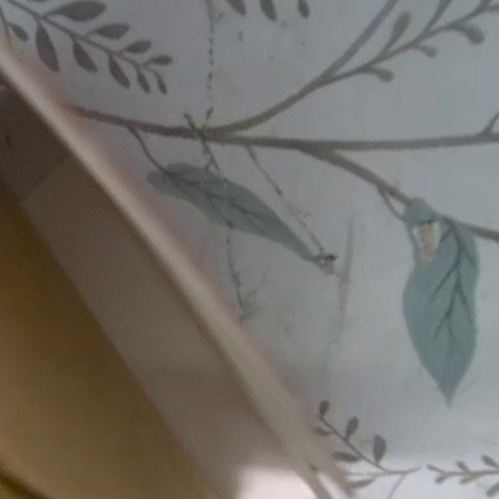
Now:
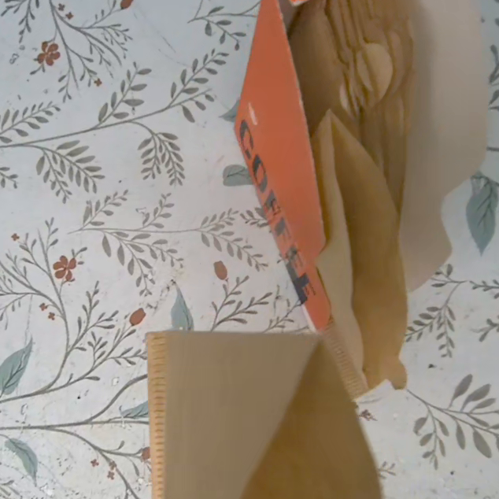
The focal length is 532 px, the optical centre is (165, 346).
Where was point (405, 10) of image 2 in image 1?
out of view
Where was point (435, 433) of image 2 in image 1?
out of view
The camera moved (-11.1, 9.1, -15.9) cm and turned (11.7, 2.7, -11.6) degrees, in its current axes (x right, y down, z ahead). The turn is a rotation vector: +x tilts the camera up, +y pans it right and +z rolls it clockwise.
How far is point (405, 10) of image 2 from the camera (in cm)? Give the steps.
Same point in image 1: out of view, so can't triangulate
Depth ~ 17.8 cm
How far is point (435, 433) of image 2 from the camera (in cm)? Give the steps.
Same point in image 1: out of view, so can't triangulate
Depth ~ 27.0 cm
